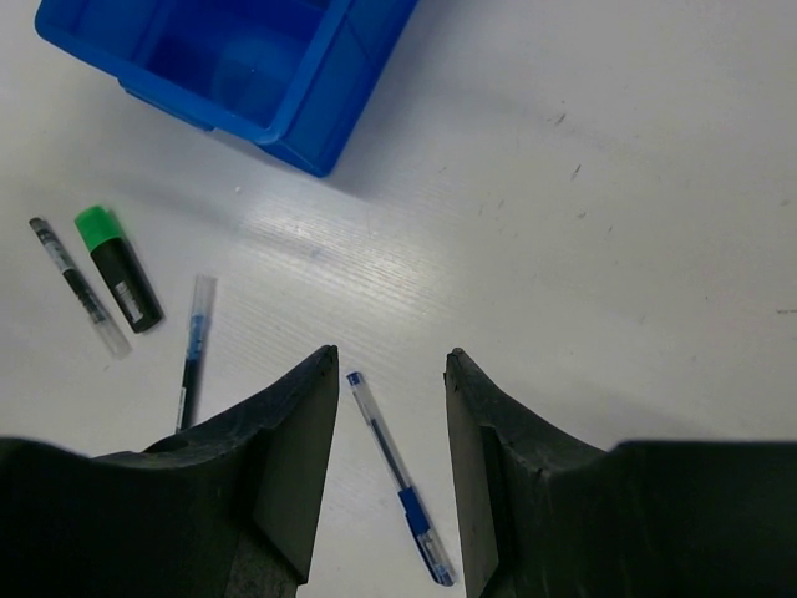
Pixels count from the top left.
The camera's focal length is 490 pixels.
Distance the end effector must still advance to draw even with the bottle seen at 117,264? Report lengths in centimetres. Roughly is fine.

Roughly 17 centimetres.

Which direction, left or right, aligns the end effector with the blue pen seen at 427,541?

Right.

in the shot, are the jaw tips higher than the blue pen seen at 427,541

Yes.

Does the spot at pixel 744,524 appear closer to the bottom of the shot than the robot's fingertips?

Yes.

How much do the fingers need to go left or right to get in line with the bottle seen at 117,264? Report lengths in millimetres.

Left: 218 millimetres.

